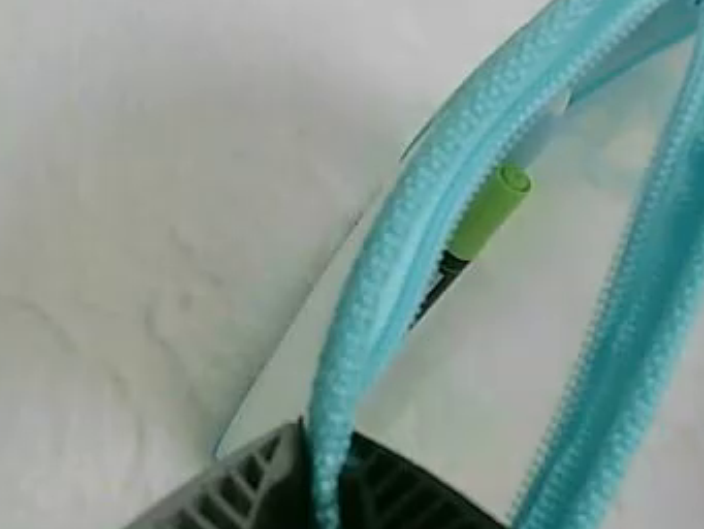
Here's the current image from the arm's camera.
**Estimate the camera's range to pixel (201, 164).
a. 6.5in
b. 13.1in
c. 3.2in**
b

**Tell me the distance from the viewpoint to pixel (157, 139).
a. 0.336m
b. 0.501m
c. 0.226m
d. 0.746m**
a

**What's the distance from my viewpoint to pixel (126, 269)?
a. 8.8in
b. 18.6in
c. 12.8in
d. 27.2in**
c

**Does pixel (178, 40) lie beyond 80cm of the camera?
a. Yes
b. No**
b

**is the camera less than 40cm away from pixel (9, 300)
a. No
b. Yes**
b

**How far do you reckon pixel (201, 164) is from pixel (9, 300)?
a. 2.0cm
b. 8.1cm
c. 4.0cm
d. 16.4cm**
b

